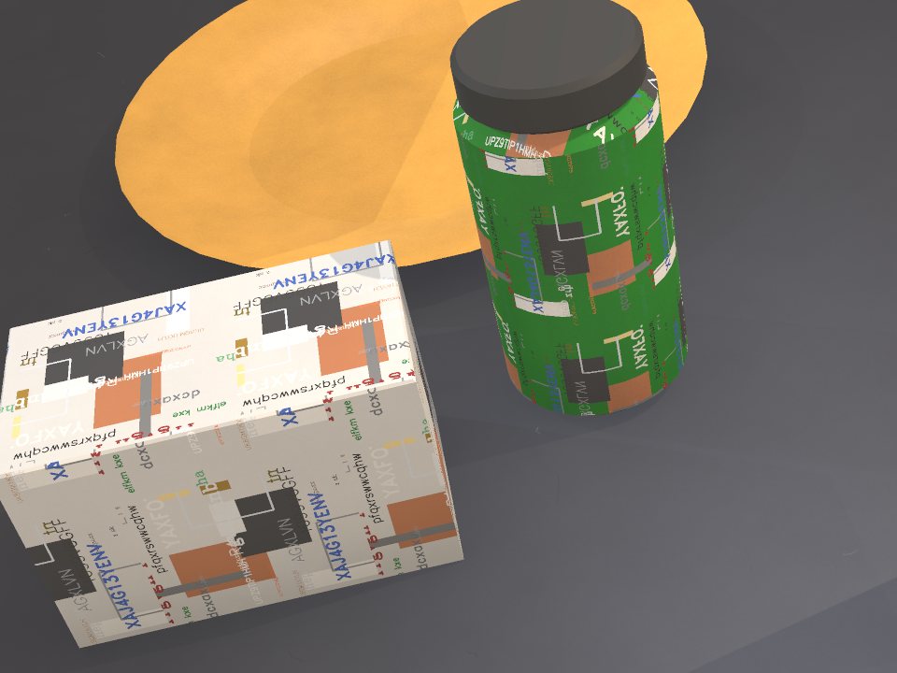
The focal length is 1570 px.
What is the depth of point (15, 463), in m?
0.436
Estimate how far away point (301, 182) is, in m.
0.647
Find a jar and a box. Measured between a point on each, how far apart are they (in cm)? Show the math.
Jar: at (572, 202), depth ≈ 45.4 cm
Box: at (225, 446), depth ≈ 43.7 cm
Gap in the image plane ≈ 12.0 cm
Depth gap = 45.4 - 43.7 = 1.7 cm
Distance = sqrt(gap in the image plane^2 + depth gap^2) = sqrt(12.0^2 + 1.7^2) = 12.1 cm
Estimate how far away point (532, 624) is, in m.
0.456
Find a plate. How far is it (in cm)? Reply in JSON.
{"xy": [333, 127], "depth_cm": 67.4}
